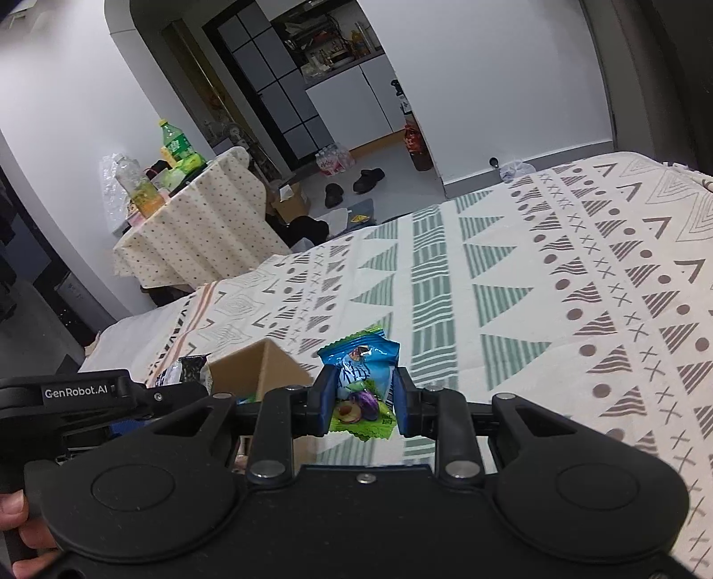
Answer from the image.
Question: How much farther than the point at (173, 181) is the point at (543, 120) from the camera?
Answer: 342 mm

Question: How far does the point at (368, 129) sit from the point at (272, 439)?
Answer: 2768 mm

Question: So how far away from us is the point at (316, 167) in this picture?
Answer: 2958 mm

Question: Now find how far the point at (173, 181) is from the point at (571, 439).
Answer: 1068 mm

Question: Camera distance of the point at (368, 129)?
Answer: 2479 mm

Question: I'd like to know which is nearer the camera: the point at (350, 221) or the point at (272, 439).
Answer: the point at (272, 439)

